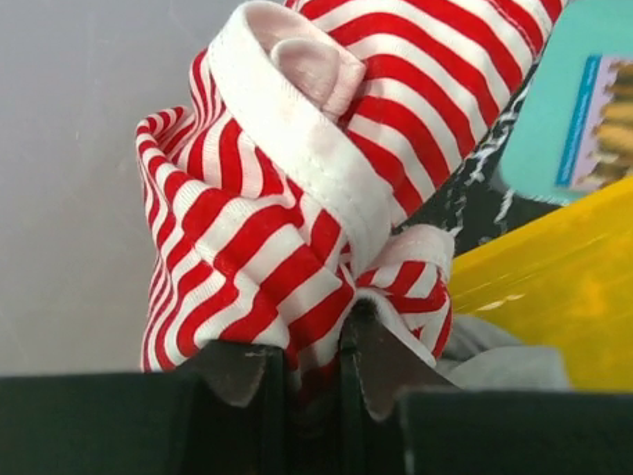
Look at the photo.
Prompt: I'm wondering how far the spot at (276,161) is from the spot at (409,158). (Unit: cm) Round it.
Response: Around 3 cm.

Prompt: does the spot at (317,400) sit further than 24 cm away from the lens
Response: Nope.

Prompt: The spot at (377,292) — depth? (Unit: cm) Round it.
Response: Around 12 cm.

